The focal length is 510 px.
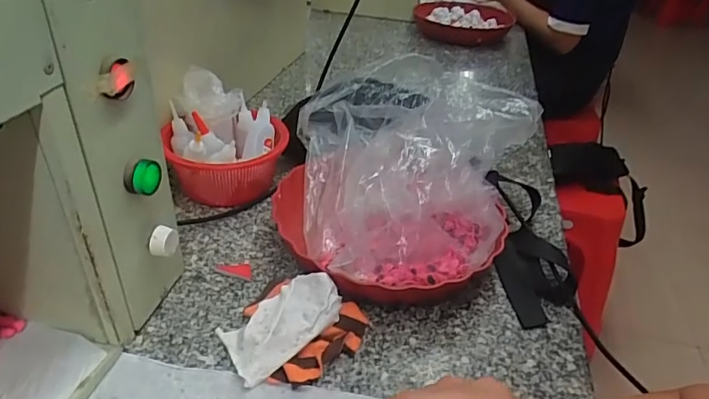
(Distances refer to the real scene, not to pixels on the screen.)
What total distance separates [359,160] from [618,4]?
1162mm

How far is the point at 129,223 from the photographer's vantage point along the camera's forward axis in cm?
40.5

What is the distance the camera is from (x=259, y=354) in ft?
1.373

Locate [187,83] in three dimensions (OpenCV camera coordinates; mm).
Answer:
(-206, -143, 624)

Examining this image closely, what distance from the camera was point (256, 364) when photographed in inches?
16.31

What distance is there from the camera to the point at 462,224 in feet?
1.804

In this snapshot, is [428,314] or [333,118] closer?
[428,314]

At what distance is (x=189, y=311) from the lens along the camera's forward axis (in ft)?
1.552

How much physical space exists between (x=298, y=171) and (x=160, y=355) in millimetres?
255

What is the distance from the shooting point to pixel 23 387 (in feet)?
1.232

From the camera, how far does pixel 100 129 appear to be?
0.350 metres

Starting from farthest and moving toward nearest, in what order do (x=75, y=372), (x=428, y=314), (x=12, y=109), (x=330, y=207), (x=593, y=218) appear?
1. (x=593, y=218)
2. (x=330, y=207)
3. (x=428, y=314)
4. (x=75, y=372)
5. (x=12, y=109)

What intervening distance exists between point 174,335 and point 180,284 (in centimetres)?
6.4

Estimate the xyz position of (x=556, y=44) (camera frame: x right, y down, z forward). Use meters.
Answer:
(0.541, -0.417, 1.359)

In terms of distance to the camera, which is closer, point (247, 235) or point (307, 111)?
point (247, 235)

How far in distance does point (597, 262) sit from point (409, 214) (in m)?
0.820

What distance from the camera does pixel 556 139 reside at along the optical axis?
1490mm

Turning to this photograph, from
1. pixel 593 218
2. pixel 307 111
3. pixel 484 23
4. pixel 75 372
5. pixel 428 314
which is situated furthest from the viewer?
pixel 484 23

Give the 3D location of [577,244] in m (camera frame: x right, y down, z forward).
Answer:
(0.494, 0.099, 1.121)

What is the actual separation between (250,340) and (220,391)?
0.156ft

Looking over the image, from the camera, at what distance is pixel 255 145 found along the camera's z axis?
66.9cm

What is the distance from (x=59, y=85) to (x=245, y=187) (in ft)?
1.013

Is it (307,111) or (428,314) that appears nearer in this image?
(428,314)
